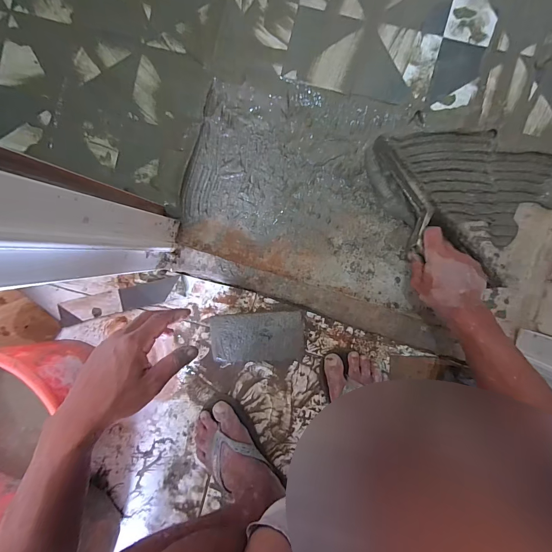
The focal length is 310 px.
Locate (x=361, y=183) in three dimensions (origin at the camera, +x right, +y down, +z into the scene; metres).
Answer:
(0.150, -0.162, 0.537)

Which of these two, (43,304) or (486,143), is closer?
(486,143)

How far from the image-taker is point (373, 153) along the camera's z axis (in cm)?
52.4

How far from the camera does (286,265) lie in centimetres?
56.0

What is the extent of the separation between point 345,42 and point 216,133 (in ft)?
0.878

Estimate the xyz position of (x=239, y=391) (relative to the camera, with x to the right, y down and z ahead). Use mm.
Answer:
(-69, 219, 580)

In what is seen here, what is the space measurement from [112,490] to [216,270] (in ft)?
1.629

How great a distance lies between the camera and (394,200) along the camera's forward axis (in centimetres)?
52.8

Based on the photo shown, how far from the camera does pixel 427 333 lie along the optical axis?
1.771 feet

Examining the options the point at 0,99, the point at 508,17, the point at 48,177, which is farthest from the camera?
the point at 0,99

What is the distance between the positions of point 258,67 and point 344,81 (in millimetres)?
152

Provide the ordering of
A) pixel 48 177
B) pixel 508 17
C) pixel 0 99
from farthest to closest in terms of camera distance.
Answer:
pixel 0 99 > pixel 508 17 > pixel 48 177

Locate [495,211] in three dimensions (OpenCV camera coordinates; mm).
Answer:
(384, -113, 534)

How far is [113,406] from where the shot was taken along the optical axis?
12.19 inches

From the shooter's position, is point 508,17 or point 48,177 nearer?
point 48,177

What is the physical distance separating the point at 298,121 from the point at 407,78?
195 mm

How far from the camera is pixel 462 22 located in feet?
1.674

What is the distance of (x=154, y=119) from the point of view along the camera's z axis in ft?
1.790

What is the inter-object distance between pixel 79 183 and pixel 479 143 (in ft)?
1.987

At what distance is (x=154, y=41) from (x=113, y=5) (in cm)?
9.7

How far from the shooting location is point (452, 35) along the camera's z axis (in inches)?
20.21

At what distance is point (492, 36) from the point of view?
0.509 m
